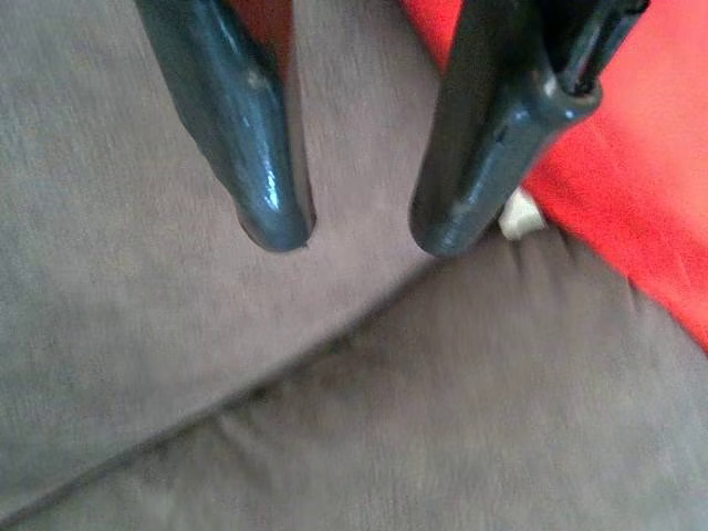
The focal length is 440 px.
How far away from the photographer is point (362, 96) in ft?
0.634

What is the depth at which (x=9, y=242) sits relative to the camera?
0.579ft

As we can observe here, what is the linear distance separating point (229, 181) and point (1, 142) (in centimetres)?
14.3

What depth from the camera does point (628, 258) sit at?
0.213 m

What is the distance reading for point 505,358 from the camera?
222mm

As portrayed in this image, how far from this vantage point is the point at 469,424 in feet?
0.727

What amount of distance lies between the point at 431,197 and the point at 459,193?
0.047ft

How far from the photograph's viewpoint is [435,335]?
239 millimetres

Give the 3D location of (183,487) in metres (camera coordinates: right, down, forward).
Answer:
(-0.110, 0.141, 0.273)

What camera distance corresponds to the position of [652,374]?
21.5cm

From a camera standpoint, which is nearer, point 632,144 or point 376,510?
point 632,144

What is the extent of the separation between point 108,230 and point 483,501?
0.220 metres

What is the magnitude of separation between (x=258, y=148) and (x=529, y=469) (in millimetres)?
220

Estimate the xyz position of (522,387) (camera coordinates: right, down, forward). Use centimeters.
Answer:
(8.1, 6.2, 21.8)

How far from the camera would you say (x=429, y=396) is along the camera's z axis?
0.229 meters

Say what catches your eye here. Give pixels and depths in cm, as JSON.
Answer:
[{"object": "pillow", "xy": [631, 211], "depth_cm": 18.7}]

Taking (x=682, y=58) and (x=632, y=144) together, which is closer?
(x=682, y=58)

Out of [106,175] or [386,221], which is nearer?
[106,175]
